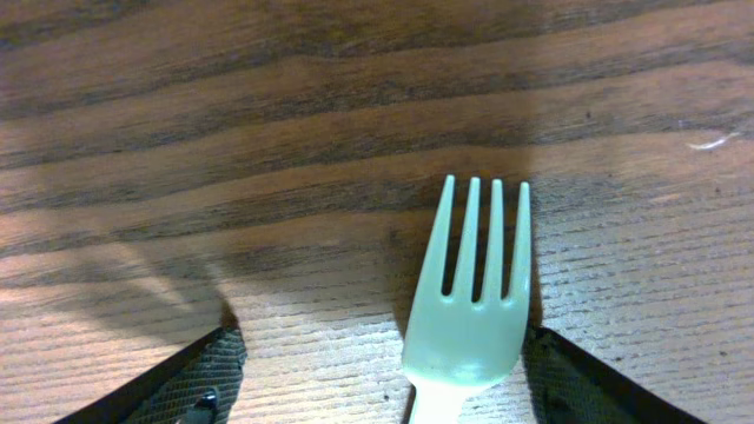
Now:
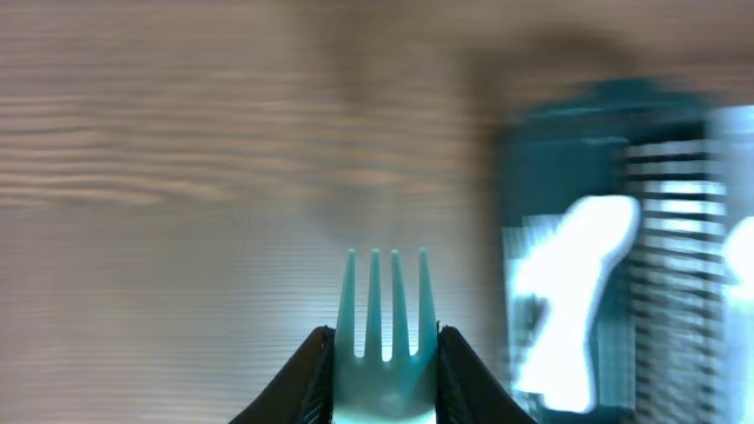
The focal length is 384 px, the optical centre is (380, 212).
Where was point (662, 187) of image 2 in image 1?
out of view
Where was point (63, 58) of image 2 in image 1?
out of view
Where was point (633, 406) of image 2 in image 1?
out of view
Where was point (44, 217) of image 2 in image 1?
[181, 306]
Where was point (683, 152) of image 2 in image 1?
out of view
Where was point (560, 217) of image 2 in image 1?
out of view
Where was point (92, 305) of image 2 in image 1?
out of view
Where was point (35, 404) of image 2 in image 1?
out of view
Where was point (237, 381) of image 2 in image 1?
out of view
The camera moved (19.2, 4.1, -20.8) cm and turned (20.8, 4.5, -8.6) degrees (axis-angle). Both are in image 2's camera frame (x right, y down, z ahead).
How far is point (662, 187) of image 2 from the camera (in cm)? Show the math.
In image 1: out of view, so can't triangulate
Depth ≈ 26.0 cm
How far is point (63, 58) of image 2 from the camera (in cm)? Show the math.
In image 1: out of view, so can't triangulate
Depth ≈ 27.4 cm
